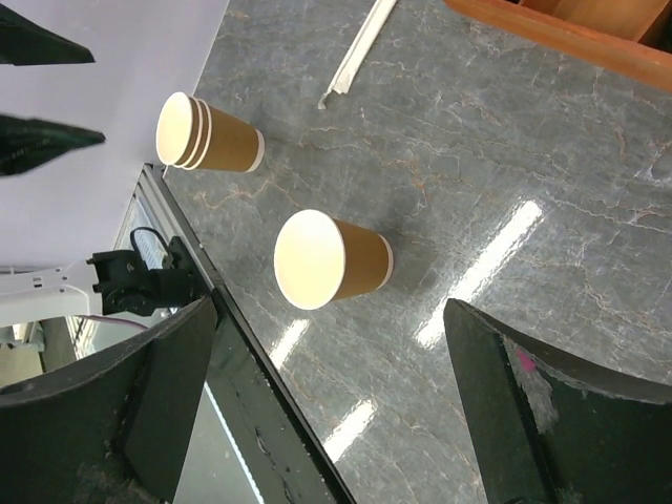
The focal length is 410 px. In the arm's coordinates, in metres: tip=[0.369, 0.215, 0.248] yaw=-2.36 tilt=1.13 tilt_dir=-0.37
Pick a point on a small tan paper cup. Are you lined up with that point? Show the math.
Small tan paper cup: pixel (328, 259)
Going straight down, the gripper lands at: (524, 301)
Gap right in the image ≈ -0.130 m
Gap up in the image ≈ 0.036 m
Image right, in the arm's axes = (cos(yaw), sin(yaw)) = (cos(-2.36), sin(-2.36)) = (-0.710, -0.704)
Image up, in the arm's axes = (-sin(yaw), cos(yaw)) = (0.704, -0.710)
Move = gap right × image right + gap up × image up = -0.130 × (-0.710, -0.704) + 0.036 × (0.704, -0.710) = (0.118, 0.066) m
Target = tip + move = (0.369, 0.215) + (0.118, 0.066) = (0.487, 0.281) m
Distance to move = √(0.118² + 0.066²) = 0.135 m
Lined up (within 0.02 m)? 0.135 ≥ 0.02, so no
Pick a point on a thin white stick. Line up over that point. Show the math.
Thin white stick: pixel (376, 18)
Going straight down, the gripper lands at: (524, 301)
Gap right in the image ≈ -0.131 m
Gap up in the image ≈ 0.300 m
Image right, in the arm's axes = (cos(yaw), sin(yaw)) = (cos(-2.36), sin(-2.36)) = (-0.710, -0.704)
Image up, in the arm's axes = (-sin(yaw), cos(yaw)) = (0.704, -0.710)
Move = gap right × image right + gap up × image up = -0.131 × (-0.710, -0.704) + 0.300 × (0.704, -0.710) = (0.304, -0.121) m
Target = tip + move = (0.369, 0.215) + (0.304, -0.121) = (0.673, 0.094) m
Distance to move = √(0.304² + (-0.121)²) = 0.327 m
Already lined up (within 0.02 m)? 0.327 ≥ 0.02, so no
